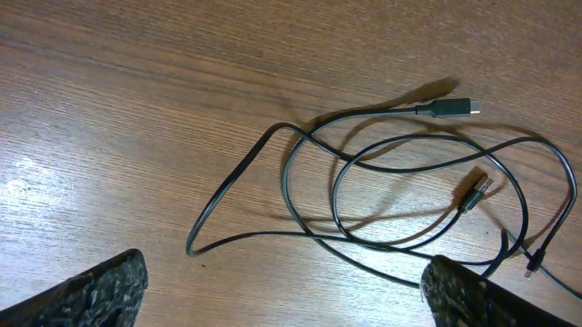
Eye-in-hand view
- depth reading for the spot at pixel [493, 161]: 23 cm
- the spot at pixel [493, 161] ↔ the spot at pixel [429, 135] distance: 6 cm
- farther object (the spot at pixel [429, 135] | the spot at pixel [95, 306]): the spot at pixel [429, 135]
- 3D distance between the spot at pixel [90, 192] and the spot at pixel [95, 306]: 18 cm
